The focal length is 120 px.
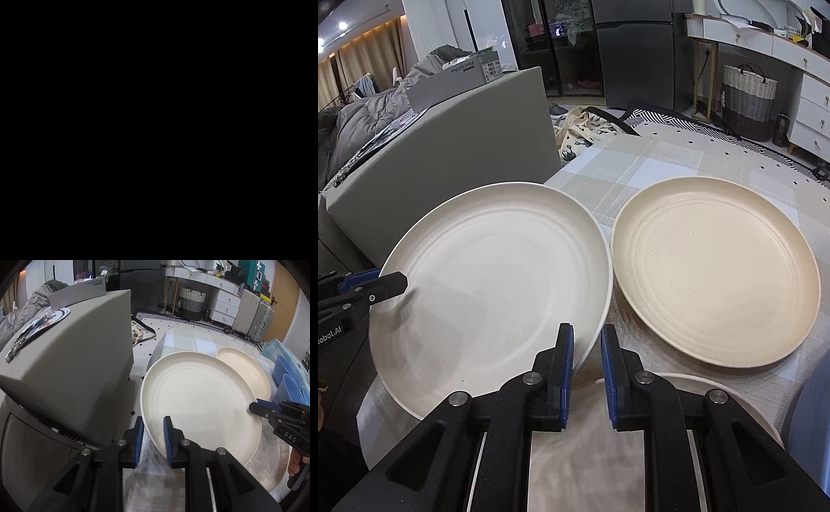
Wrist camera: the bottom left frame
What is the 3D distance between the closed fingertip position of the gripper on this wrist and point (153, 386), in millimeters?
49

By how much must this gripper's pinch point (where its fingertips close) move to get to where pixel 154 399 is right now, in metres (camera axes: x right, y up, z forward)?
(0.001, 0.020, 0.025)

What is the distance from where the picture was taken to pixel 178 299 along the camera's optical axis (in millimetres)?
1278

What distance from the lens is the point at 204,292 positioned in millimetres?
1030

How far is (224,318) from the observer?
47.17 inches

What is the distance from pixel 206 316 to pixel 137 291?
99.4cm

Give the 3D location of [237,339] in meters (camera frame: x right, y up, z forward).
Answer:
(1.126, 0.665, 1.221)

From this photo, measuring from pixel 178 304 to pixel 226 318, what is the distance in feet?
2.295

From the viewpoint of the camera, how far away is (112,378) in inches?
13.24

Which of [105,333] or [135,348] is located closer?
[105,333]

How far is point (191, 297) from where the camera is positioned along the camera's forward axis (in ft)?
3.574

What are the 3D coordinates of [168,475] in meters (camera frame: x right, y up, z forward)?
(0.020, -0.125, 0.136)

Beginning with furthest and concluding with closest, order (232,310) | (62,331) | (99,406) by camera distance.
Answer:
(232,310), (99,406), (62,331)

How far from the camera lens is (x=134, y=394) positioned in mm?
629

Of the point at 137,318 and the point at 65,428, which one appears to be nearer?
the point at 65,428

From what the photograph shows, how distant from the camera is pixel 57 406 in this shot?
125 millimetres

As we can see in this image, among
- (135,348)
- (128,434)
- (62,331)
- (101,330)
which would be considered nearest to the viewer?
(128,434)

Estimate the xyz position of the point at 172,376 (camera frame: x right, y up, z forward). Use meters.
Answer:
(0.030, 0.019, 0.183)

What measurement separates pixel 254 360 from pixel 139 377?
23.41 inches

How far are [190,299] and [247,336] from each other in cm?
104.0

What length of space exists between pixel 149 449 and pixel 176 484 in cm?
6.8

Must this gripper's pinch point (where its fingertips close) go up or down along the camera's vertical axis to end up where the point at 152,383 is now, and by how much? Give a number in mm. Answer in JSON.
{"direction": "up", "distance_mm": 42}

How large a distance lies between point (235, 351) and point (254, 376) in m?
0.097

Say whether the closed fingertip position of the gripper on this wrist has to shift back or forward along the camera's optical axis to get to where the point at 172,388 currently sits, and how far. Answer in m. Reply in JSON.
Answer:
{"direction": "forward", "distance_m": 0.043}

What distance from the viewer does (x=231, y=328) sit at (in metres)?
1.288

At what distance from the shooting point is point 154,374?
16.5 cm

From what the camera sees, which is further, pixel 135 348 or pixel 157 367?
pixel 135 348
